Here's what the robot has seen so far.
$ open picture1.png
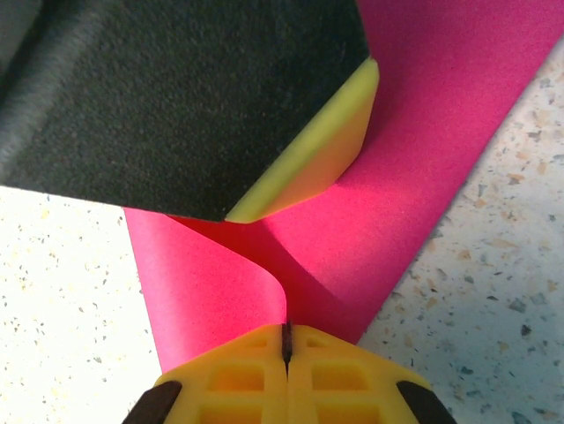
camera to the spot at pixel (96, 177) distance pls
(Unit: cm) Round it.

5 centimeters.

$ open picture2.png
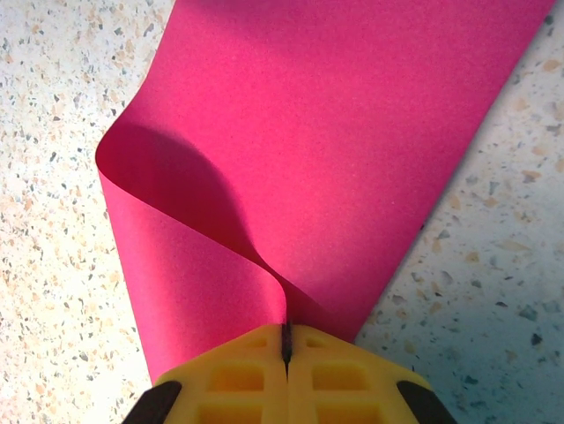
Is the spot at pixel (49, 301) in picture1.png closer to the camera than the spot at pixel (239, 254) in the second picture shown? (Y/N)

N.

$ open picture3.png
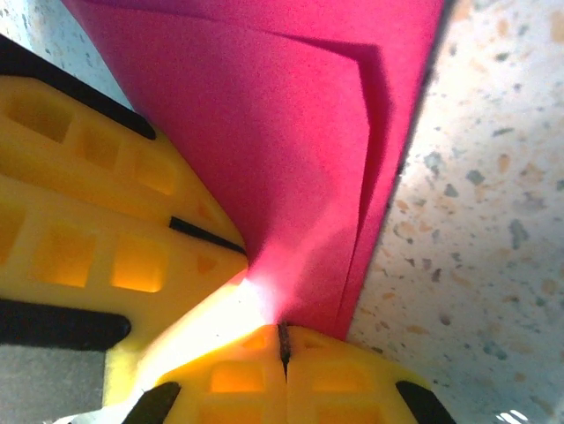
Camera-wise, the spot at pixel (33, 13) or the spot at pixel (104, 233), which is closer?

The spot at pixel (104, 233).

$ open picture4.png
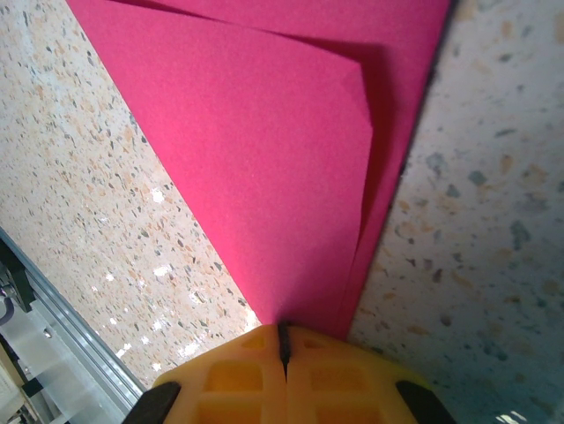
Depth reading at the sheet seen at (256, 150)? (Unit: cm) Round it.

7 centimeters.

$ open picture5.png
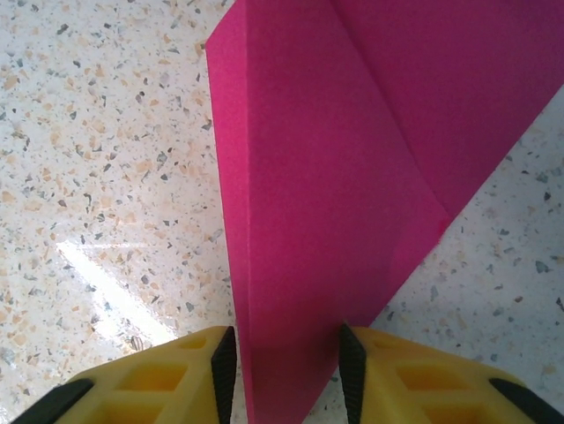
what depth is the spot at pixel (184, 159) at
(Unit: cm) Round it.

11 centimeters.

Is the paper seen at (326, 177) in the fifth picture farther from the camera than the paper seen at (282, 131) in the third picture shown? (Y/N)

Y.

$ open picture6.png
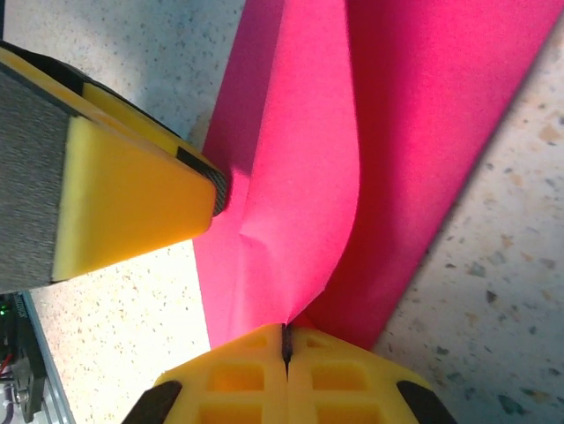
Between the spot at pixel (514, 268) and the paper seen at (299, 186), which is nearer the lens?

The spot at pixel (514, 268).

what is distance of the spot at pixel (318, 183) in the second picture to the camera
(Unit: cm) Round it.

9 centimeters.

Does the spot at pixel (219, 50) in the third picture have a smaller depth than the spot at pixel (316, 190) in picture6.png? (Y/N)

Y.

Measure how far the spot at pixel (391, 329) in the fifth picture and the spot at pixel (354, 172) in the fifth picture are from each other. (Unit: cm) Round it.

5 centimeters.

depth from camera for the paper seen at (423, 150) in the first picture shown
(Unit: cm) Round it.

9 centimeters.

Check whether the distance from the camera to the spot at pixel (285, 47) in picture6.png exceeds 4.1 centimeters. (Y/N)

Y.

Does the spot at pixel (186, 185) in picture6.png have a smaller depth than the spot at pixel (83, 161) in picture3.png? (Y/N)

N.

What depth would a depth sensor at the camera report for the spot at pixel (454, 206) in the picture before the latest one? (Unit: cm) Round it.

10 centimeters.

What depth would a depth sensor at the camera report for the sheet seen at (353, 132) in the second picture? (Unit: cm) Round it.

8 centimeters.

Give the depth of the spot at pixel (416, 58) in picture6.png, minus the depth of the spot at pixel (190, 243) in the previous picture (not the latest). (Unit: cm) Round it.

-3 centimeters.

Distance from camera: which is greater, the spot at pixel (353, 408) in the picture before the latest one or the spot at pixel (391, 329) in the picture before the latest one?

The spot at pixel (391, 329) in the picture before the latest one.

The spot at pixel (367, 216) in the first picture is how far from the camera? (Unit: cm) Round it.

9 centimeters.

